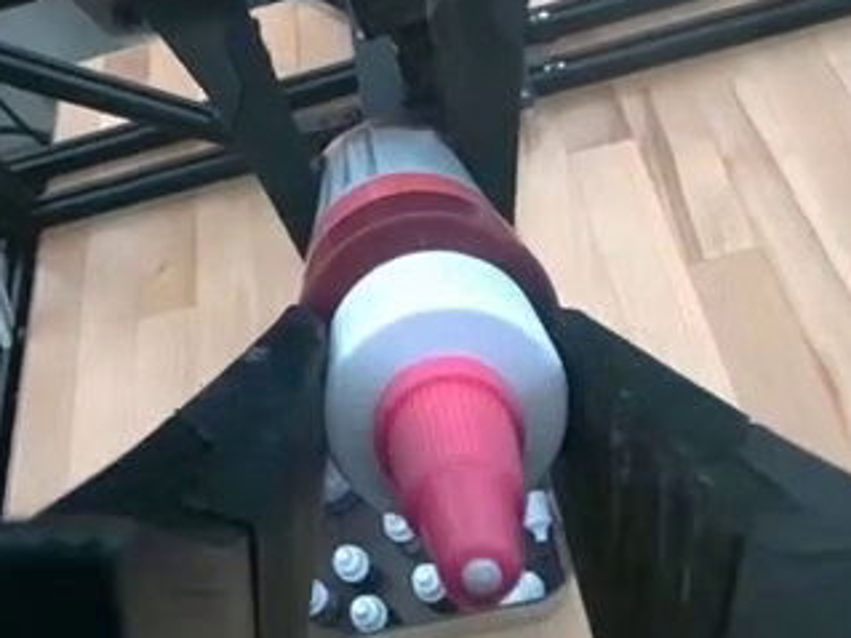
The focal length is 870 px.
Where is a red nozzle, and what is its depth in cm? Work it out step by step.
Position in the image: (449, 423)
Edges: (445, 358), (454, 598)
Apparent size = sqrt((454 - 445)^2 + (598 - 358)^2) = 240 px
Actual size ≈ 2.4 cm
Depth = focal length * actual size / apparent size = 870 * 2.4 / 240 = 8.7 cm
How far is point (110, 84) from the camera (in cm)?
61.6
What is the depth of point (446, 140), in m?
0.154
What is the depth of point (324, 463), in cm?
9.8
